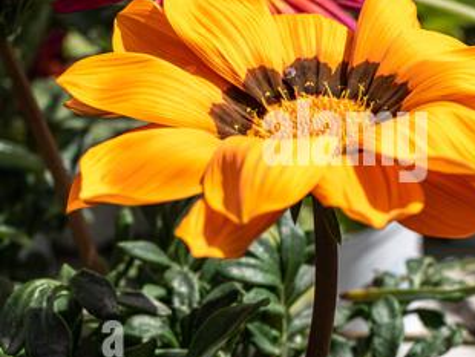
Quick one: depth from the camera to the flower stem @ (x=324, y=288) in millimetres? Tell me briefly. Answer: 310 millimetres, roughly.
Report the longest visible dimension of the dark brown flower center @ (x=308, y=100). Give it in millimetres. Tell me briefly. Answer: Probably 34 millimetres.
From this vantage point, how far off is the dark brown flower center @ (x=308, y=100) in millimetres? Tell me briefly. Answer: The dark brown flower center @ (x=308, y=100) sits about 321 millimetres away.
